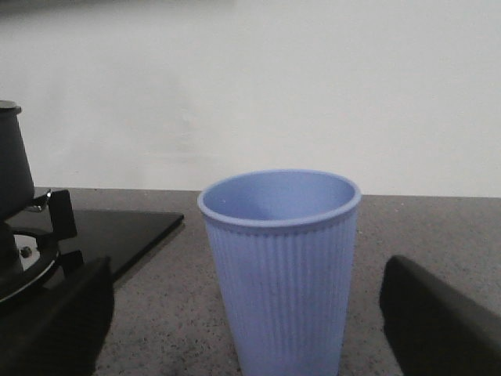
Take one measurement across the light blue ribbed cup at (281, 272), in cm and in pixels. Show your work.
True size ~ 6.7 cm
Edges: (217, 272), (351, 272)
Apparent size = 351 - 217 = 134 px
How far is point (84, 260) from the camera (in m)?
0.369
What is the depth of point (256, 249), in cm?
16.8
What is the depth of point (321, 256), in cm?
17.0
